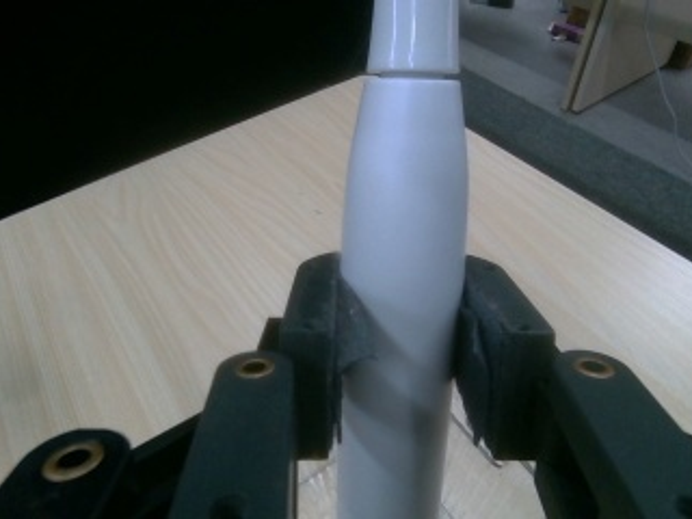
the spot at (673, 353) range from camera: 12.7 inches
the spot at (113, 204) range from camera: 18.3 inches
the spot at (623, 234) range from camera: 15.7 inches
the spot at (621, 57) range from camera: 64.4 inches
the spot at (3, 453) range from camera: 12.1 inches
